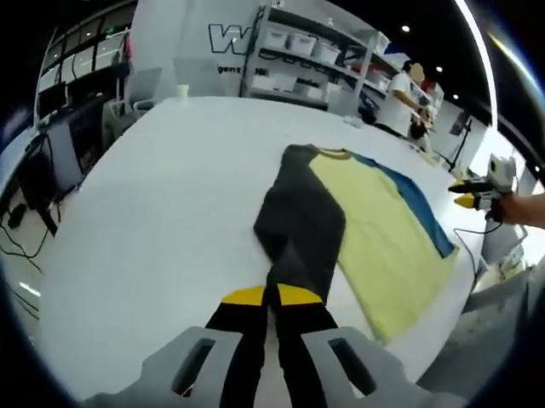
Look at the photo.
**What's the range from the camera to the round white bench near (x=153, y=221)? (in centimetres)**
About 18.6 centimetres.

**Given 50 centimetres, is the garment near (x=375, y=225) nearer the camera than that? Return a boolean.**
True

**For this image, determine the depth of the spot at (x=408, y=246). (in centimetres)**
Maybe 24.2 centimetres.

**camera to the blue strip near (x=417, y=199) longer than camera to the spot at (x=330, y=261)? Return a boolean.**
True

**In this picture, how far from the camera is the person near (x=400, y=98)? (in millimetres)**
I'd estimate 1106 millimetres.

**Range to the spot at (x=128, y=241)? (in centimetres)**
15.5 centimetres.

